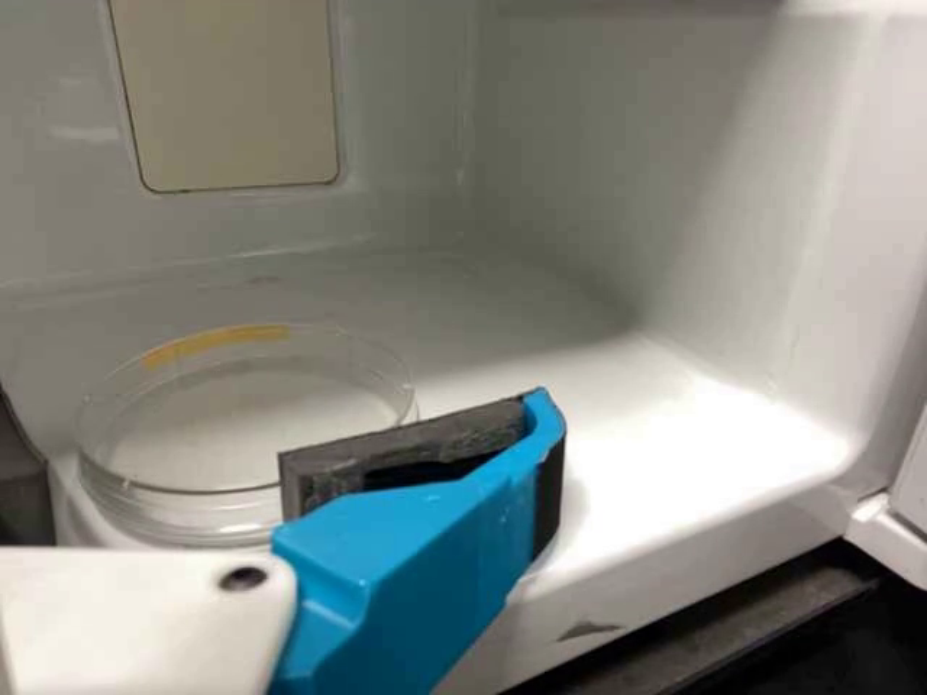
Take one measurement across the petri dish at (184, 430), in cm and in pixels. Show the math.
Actual size: about 9.6 cm
Opposite edges: (112, 522), (341, 330)
Size in pixels = sqrt((341 - 112)^2 + (522 - 330)^2) = 299 px
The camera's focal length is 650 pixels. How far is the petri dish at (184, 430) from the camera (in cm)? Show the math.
Distance = focal length * actual size / size in pixels = 650 * 9.6 / 299 = 20.9 cm
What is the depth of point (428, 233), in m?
0.388
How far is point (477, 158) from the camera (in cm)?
37.0
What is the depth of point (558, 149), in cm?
30.0
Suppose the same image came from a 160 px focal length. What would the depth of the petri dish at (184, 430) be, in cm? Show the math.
Distance = focal length * actual size / size in pixels = 160 * 9.6 / 299 = 5.1 cm
